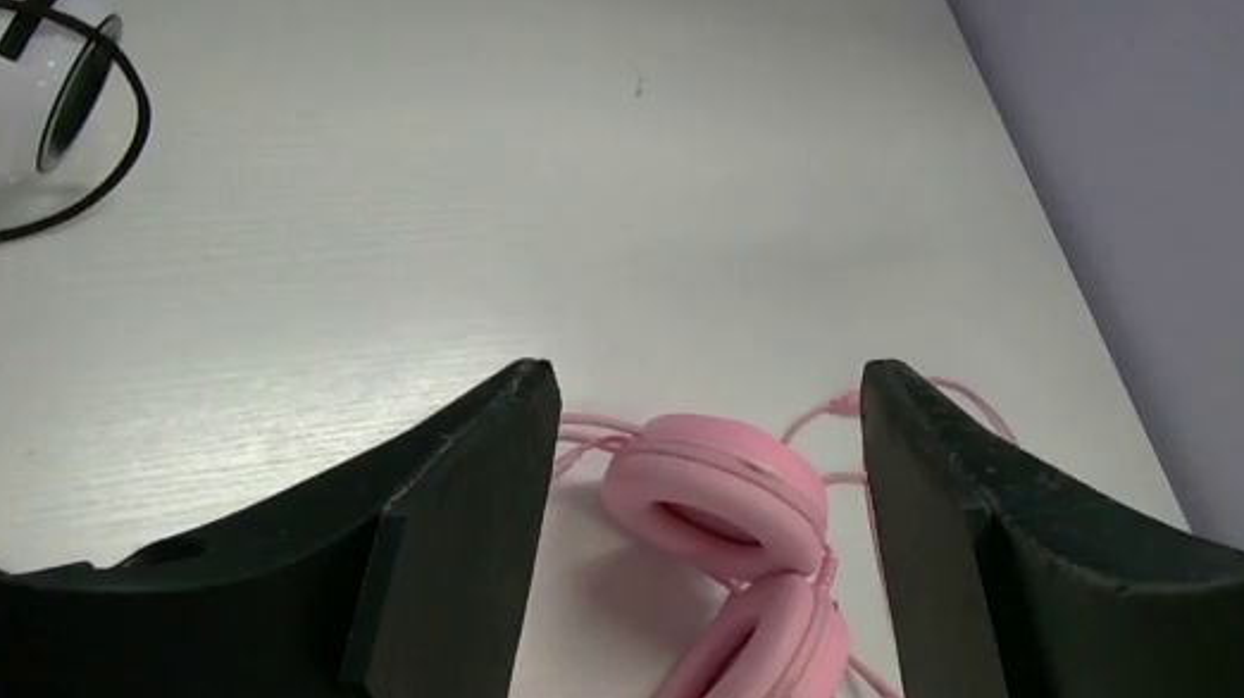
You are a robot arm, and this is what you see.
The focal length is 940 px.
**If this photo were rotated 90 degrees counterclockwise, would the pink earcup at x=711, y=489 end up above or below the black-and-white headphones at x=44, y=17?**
Above

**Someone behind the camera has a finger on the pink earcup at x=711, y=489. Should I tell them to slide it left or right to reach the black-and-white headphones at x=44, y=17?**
Left

